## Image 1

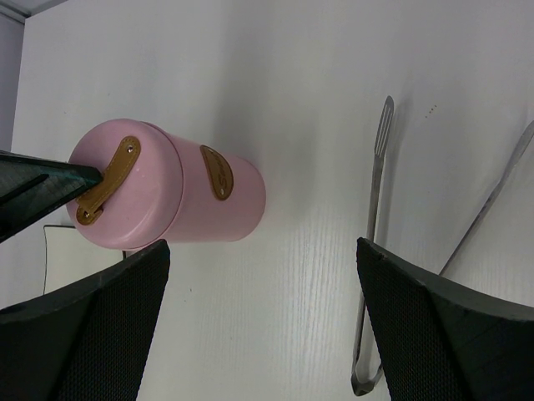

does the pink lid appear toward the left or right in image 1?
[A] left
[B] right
A
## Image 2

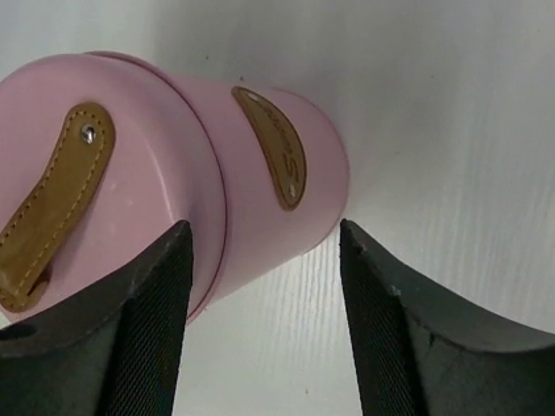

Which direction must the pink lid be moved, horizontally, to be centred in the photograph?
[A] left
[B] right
B
